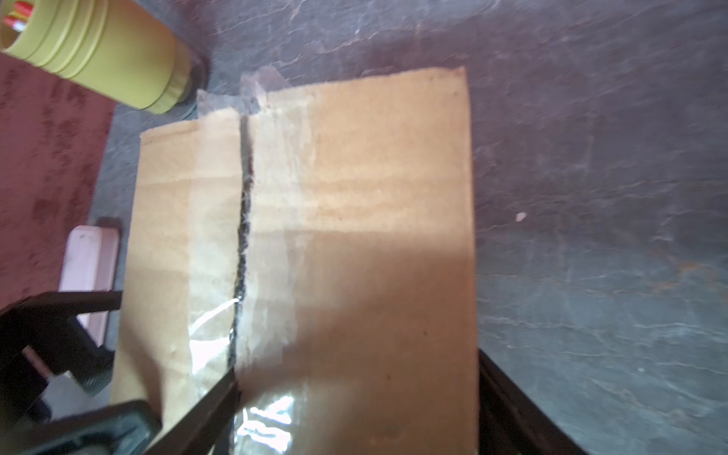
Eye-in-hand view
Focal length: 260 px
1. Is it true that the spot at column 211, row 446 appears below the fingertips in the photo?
yes
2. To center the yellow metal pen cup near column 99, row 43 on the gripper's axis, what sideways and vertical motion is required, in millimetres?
left by 265 / up by 122
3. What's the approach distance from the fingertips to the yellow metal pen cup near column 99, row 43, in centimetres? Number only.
25.5
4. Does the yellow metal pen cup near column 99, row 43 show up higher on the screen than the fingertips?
yes
